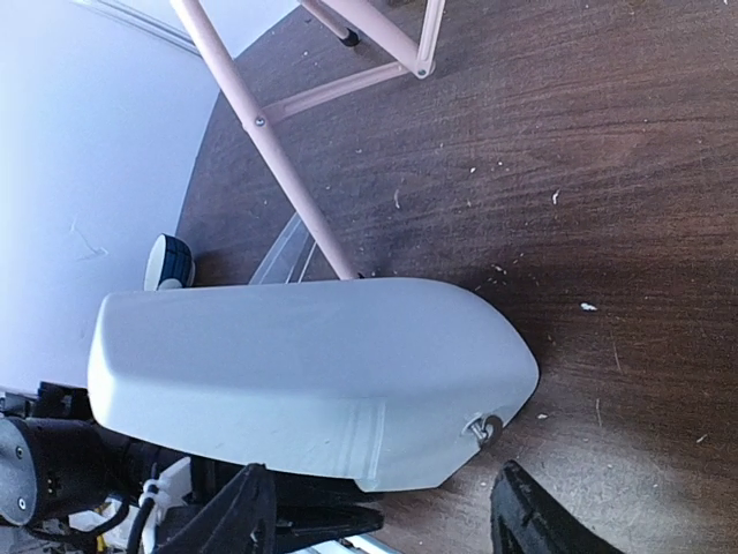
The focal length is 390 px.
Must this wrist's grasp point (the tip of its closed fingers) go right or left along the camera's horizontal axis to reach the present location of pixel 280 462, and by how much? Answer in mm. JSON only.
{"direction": "left", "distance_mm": 39}

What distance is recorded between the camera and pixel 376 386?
0.14 metres

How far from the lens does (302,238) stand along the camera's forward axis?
0.38 meters

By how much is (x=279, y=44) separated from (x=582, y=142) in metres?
0.58

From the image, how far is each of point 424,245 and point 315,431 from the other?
17.2 centimetres

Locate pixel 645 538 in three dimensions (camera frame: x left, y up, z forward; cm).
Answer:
(-13.6, -13.3, 13.2)

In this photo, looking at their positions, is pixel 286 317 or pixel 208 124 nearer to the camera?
pixel 286 317

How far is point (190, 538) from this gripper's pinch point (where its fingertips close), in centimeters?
5.1

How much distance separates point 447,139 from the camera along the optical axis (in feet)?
0.93

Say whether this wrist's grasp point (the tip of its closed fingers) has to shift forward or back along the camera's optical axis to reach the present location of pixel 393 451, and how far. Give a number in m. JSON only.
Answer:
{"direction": "forward", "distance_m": 0.056}

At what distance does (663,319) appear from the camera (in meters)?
0.16

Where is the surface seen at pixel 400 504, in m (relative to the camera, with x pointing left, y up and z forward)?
(-0.018, -0.158, 0.237)

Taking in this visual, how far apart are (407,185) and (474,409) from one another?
0.637 feet

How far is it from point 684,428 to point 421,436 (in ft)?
0.43

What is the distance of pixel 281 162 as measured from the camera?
0.22 metres

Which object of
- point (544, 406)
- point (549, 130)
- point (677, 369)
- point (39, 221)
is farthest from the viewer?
point (39, 221)

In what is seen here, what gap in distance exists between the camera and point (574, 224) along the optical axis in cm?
20.4

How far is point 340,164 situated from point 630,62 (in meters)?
0.27

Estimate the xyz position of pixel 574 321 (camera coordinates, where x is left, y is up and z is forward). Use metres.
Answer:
(-0.108, -0.025, 0.193)

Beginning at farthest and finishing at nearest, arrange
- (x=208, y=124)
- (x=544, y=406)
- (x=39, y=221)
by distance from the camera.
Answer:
(x=208, y=124) → (x=39, y=221) → (x=544, y=406)

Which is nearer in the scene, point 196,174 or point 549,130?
point 549,130

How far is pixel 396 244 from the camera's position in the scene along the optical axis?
0.30 m

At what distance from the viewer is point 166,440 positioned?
129 millimetres

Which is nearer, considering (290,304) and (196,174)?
(290,304)

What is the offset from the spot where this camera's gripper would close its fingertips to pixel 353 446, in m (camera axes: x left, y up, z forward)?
(0.010, -0.011, 0.049)

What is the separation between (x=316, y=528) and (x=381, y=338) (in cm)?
11.4

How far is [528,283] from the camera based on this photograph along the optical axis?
217 millimetres
